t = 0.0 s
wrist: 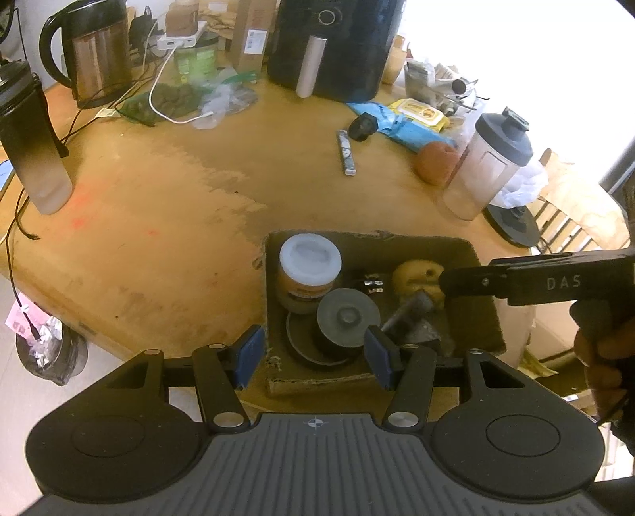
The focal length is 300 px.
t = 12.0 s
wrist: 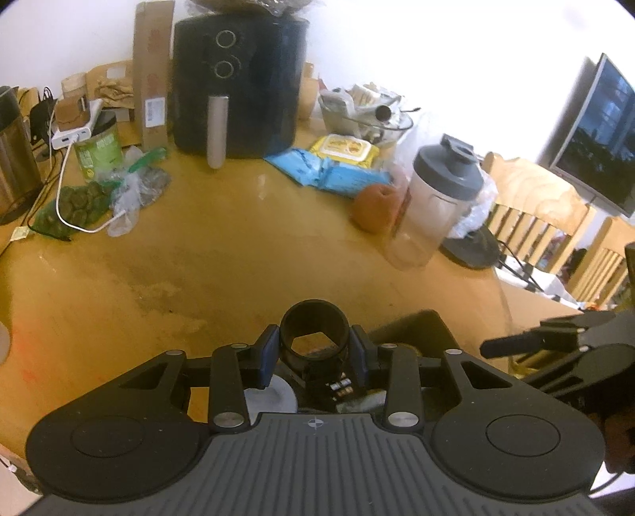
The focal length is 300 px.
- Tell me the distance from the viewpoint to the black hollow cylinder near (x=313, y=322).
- 0.163 m.
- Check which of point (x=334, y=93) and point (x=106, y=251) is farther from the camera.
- Point (x=334, y=93).
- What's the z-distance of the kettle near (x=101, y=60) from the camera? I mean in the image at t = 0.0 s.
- 0.384 m.
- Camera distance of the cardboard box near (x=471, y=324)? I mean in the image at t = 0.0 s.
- 0.292 m.
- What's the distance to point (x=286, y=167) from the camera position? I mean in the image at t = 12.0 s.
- 0.527 m.
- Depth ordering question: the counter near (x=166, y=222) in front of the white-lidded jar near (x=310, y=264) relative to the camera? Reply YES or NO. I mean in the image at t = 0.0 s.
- NO.
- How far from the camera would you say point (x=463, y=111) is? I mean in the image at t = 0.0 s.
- 0.556 m.
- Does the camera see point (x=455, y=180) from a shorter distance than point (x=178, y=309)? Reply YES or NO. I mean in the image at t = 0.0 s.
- NO.
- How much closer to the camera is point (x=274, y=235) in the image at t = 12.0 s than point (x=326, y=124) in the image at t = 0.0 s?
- 0.081 m.
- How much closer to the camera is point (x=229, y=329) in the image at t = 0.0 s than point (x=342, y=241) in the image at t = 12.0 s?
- 0.163 m.
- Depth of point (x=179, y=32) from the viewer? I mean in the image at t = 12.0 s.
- 0.343 m.
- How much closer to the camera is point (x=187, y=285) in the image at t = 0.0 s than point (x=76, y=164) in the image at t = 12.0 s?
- 0.181 m.
